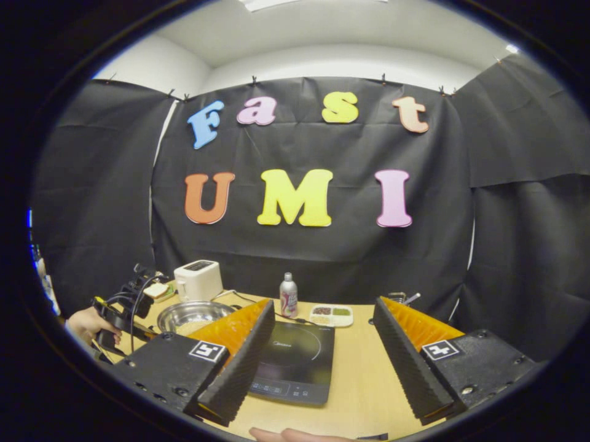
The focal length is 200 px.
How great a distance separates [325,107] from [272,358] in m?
1.27

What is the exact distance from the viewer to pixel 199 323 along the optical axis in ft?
1.56

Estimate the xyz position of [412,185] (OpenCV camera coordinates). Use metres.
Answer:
(0.531, -0.194, 0.779)

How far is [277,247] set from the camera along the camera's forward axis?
0.95 metres

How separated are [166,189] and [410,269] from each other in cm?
150.9

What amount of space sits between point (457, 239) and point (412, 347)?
3.142 feet

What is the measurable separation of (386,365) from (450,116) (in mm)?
1351

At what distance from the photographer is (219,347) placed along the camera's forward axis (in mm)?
72

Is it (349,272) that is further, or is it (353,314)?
(349,272)

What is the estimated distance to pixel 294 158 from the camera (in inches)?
38.18

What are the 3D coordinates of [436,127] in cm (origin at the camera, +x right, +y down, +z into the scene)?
(72.6, -58.3, 73.7)

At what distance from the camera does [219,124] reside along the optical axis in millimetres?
1054

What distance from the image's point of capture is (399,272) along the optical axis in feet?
2.63

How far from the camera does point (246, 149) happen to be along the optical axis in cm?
100.3

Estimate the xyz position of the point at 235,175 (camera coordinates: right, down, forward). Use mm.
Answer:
(-324, -277, 1005)

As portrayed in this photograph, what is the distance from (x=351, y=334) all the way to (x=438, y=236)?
64.2cm

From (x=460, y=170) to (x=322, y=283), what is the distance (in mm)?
960

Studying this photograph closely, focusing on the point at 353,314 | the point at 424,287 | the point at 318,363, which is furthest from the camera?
the point at 424,287

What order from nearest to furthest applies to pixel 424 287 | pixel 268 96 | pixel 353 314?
pixel 353 314 < pixel 424 287 < pixel 268 96

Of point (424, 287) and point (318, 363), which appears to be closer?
point (318, 363)

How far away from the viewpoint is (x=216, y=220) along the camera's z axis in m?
1.00

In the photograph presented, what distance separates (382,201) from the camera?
2.734 feet

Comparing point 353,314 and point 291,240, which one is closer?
point 353,314
